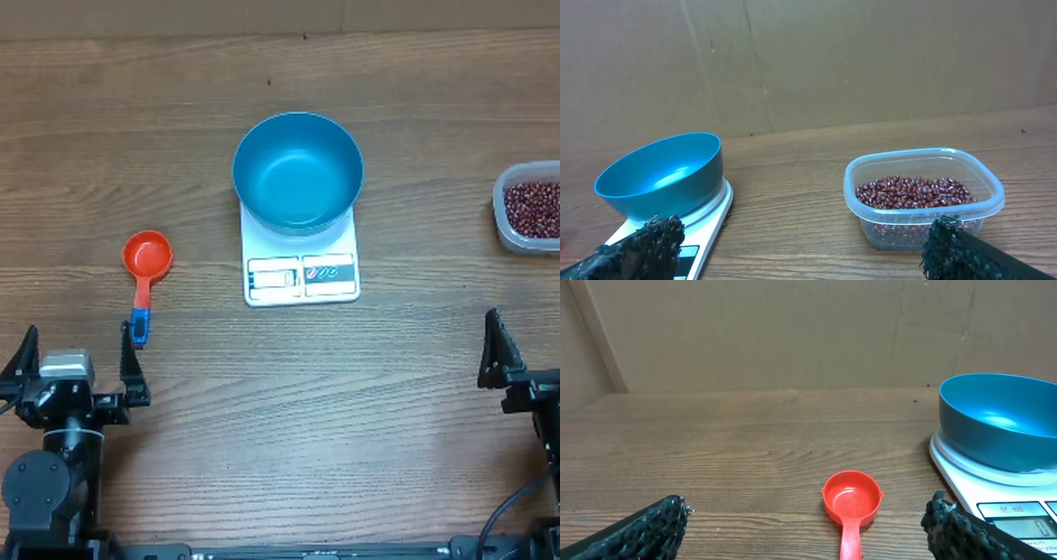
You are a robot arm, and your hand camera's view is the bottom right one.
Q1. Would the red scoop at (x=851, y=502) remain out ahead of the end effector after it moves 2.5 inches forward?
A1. yes

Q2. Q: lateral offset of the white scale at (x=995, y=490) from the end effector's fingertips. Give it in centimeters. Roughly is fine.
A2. right 21 centimeters

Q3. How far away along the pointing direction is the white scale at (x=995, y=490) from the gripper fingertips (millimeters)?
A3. 148 millimeters

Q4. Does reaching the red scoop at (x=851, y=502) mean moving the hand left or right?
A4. right

